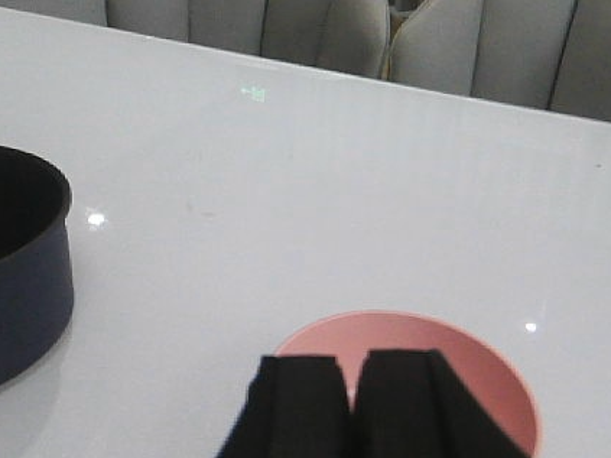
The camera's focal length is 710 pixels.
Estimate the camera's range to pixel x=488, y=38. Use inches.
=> 43.1
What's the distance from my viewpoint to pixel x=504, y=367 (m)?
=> 0.371
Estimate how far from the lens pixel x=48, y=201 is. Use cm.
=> 47.9
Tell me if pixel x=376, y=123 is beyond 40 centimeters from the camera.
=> yes
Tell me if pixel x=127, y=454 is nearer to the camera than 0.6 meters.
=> yes
